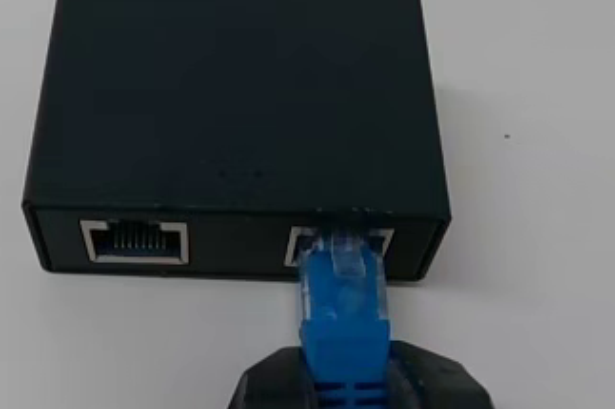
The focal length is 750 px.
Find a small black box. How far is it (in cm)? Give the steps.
Location: (237, 111)
Opposite edges: (36, 116), (439, 130)
Size in the image = sqrt((439 - 36)^2 + (130 - 116)^2) = 403 px
Actual size ≈ 5.5 cm
Distance = focal length * actual size / size in the image = 750 * 5.5 / 403 = 10.2 cm
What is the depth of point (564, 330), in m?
0.111
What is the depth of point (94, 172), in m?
0.098
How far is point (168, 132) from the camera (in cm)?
10.1
